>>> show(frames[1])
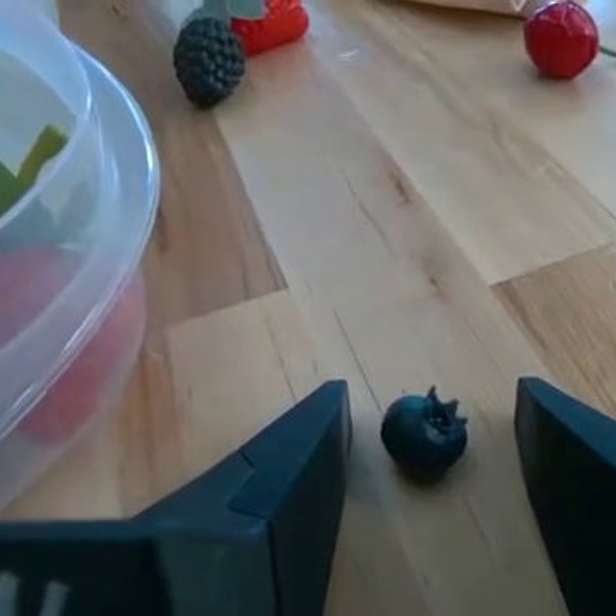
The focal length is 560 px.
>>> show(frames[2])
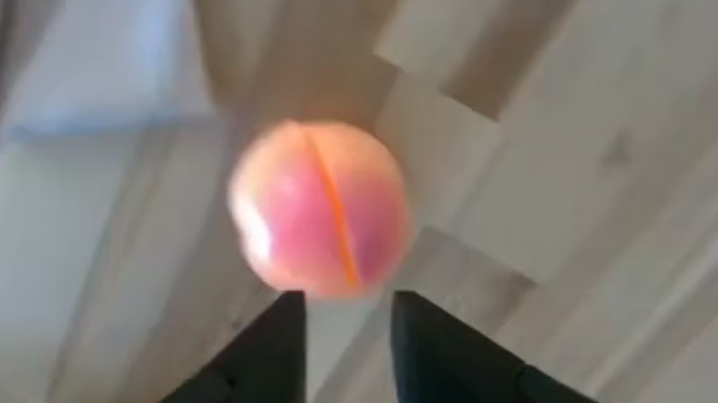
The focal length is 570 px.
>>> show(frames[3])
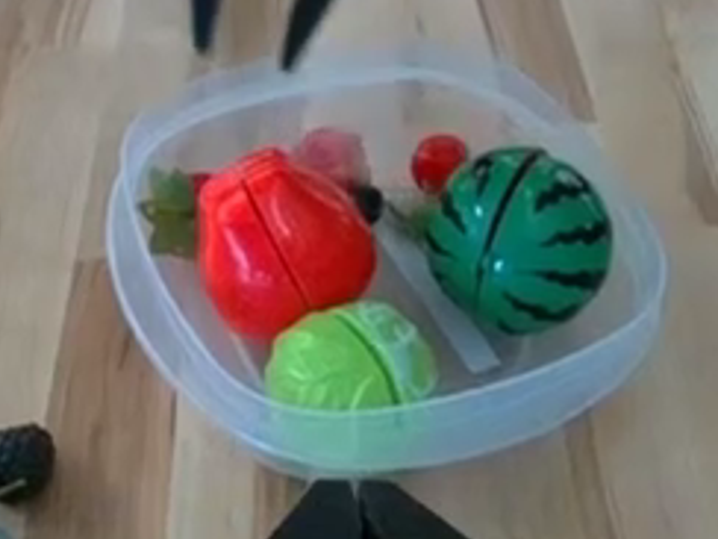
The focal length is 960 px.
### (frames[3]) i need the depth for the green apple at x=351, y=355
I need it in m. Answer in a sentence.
The green apple at x=351, y=355 is at a depth of 0.284 metres.

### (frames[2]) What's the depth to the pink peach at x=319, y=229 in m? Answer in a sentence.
The range from the camera to the pink peach at x=319, y=229 is 0.156 metres.

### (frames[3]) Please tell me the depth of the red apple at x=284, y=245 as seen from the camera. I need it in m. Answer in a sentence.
The z-distance from the camera to the red apple at x=284, y=245 is 0.305 metres.

